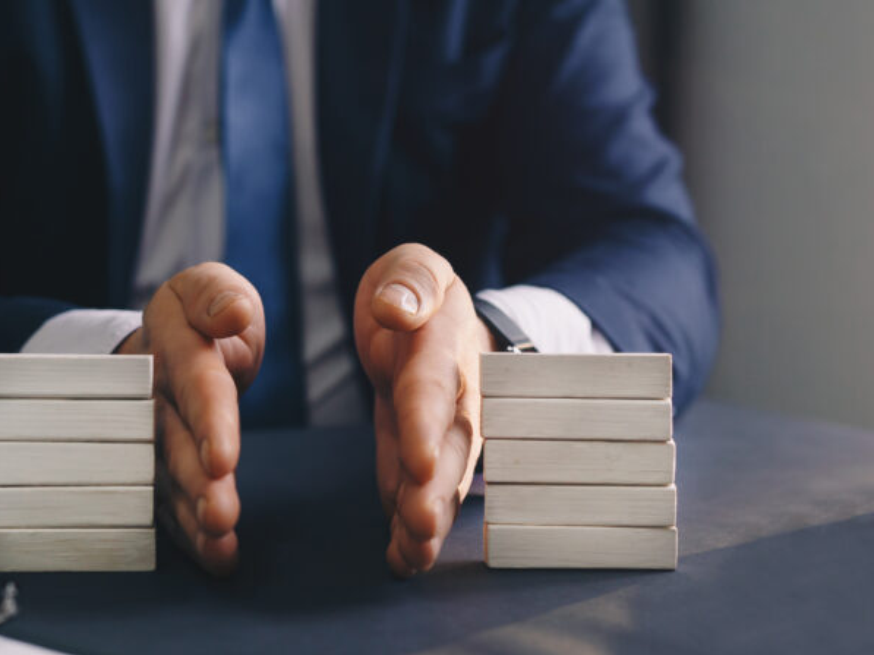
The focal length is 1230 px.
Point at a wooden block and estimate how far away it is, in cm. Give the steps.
Position in the image: (577, 419)
Opposite edges: (482, 418), (669, 419)
Size in pixels = sqrt((669 - 482)^2 + (419 - 418)^2) = 187 px
True size: about 7.1 cm
Depth = focal length * true size / size in pixels = 1230 * 7.1 / 187 = 46.7 cm
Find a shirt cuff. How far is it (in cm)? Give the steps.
Position in the image: (548, 320)
Opposite edges: (483, 290), (612, 350)
Size in pixels = sqrt((612 - 483)^2 + (350 - 290)^2) = 142 px
True size: about 7.4 cm
Depth = focal length * true size / size in pixels = 1230 * 7.4 / 142 = 64.1 cm
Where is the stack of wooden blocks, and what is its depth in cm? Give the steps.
Position in the image: (57, 463)
Opposite edges: (50, 355), (63, 570)
Size in pixels = sqrt((63 - 50)^2 + (570 - 355)^2) = 215 px
True size: about 8.2 cm
Depth = focal length * true size / size in pixels = 1230 * 8.2 / 215 = 46.9 cm
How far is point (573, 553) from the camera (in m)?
0.47
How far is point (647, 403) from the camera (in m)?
0.47
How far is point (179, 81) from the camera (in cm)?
89.0
